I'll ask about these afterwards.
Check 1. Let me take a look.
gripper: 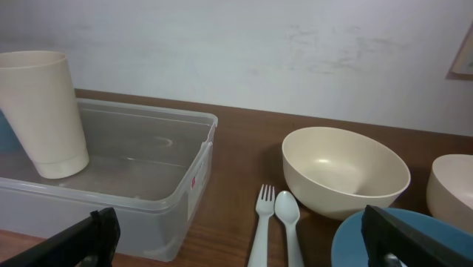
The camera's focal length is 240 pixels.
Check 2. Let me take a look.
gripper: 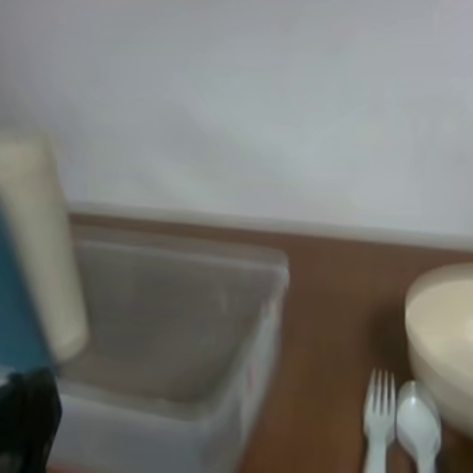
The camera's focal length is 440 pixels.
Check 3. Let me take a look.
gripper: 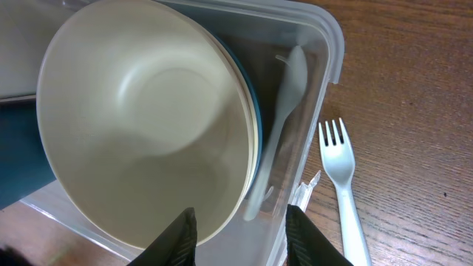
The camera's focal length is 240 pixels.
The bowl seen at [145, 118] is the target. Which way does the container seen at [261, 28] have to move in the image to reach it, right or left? Left.
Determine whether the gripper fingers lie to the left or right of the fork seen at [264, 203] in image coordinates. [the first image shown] Left.
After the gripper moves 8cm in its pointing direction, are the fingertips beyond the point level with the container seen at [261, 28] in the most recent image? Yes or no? No.
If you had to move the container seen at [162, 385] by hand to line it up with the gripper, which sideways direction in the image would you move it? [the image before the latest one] Right.
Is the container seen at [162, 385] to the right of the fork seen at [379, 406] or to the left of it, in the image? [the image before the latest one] Left.
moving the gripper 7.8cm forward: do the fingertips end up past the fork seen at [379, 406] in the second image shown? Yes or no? No.
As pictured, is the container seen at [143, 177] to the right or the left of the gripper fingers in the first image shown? Left.
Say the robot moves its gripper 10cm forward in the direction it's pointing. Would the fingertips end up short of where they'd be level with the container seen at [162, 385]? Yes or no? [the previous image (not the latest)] Yes.
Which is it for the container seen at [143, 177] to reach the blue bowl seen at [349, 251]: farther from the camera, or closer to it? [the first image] Closer.
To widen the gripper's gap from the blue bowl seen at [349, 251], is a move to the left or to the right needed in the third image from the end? Left.
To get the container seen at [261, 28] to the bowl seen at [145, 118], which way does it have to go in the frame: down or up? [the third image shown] Down.
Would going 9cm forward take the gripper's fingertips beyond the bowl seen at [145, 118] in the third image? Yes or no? No.
